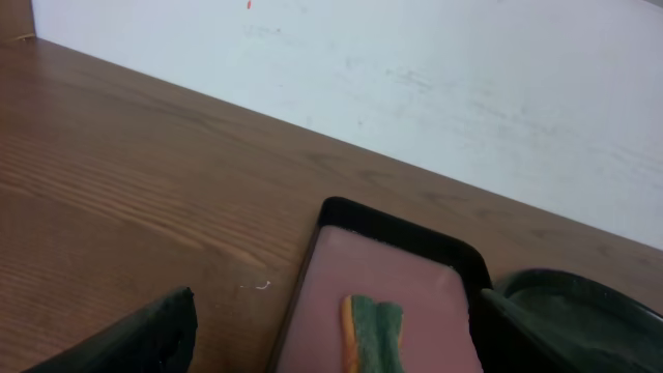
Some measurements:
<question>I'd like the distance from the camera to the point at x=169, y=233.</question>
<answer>About 311 mm.</answer>
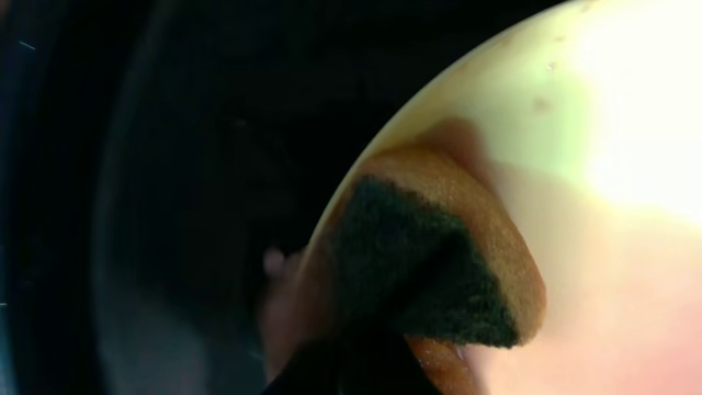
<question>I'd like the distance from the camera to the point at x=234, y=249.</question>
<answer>About 96 mm.</answer>
